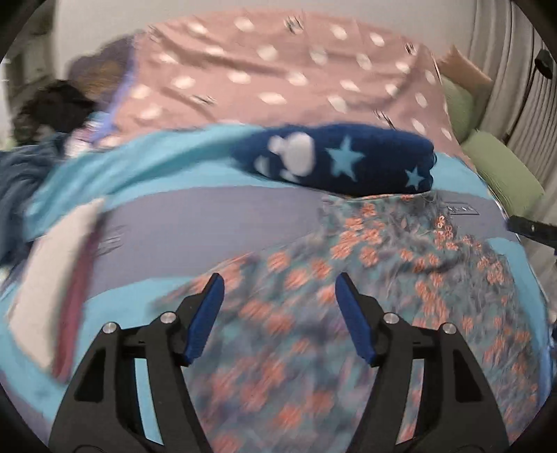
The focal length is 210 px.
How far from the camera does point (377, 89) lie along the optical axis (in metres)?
0.655

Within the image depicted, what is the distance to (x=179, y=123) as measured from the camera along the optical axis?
474 mm

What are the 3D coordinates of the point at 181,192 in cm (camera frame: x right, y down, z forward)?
(-14.3, -4.2, 29.0)

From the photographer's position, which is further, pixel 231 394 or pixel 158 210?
pixel 158 210

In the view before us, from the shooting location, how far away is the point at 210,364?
120mm

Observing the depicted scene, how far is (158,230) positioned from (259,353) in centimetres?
18.4

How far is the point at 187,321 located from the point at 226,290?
0.088m

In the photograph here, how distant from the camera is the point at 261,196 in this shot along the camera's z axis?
28.2cm

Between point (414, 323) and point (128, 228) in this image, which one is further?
point (128, 228)

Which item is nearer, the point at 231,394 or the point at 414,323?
the point at 231,394

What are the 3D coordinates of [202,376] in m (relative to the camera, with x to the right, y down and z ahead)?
(-0.053, 0.108, 0.112)

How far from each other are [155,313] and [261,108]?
0.530 m

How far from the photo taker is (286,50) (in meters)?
0.626

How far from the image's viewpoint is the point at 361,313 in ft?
0.261

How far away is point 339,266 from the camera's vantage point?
0.184m

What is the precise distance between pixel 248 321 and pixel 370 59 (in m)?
1.009

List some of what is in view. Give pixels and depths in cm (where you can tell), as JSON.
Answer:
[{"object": "plain light wall", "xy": [104, 21]}, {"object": "pink spread", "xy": [279, 69], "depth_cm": 62.0}, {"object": "floral garment", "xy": [313, 325], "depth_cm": 14.9}]

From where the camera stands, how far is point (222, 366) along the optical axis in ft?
0.395
